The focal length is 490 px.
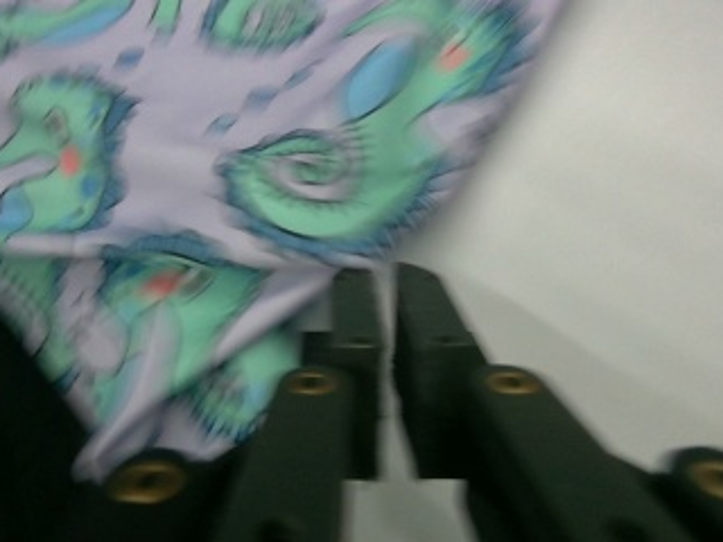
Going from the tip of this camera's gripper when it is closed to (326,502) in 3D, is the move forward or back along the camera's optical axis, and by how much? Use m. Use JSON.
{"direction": "back", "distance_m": 0.064}

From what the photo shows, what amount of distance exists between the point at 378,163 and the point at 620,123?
73 millimetres

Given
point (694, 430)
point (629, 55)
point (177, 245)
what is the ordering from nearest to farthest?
point (694, 430) → point (177, 245) → point (629, 55)

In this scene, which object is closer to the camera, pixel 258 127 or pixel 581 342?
pixel 581 342

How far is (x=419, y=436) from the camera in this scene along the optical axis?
76 millimetres

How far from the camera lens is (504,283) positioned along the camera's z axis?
12.9 centimetres

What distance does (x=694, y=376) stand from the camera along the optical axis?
0.376 ft

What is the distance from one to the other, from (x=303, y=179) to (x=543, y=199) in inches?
2.60

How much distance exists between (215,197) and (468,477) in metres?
0.101

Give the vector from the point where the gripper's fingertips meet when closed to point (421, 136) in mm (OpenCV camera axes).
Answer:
(12, -43, 20)

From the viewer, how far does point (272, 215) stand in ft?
0.437

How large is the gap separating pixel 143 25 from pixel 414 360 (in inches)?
6.28

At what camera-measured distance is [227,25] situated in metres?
0.163

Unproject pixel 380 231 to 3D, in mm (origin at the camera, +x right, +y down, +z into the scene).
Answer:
(5, -10, 128)

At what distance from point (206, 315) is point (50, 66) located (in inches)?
4.46

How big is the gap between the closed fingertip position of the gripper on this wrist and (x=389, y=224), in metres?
0.024

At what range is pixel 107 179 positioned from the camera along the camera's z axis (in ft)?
0.476

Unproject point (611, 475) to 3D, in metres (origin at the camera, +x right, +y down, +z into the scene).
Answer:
(0.025, 0.021, 0.050)

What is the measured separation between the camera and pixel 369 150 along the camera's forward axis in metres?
0.135

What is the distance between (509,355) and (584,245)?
3.5 centimetres

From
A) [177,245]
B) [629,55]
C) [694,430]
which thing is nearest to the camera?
[694,430]

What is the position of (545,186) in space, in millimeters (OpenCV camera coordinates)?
(51, -23, 138)

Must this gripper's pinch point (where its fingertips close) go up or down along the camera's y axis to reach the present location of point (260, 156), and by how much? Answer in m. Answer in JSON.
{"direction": "up", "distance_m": 0.039}

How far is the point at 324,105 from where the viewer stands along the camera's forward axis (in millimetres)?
141

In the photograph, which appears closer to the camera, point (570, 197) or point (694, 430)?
point (694, 430)

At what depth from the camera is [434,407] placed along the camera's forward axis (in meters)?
0.074

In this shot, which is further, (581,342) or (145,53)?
(145,53)
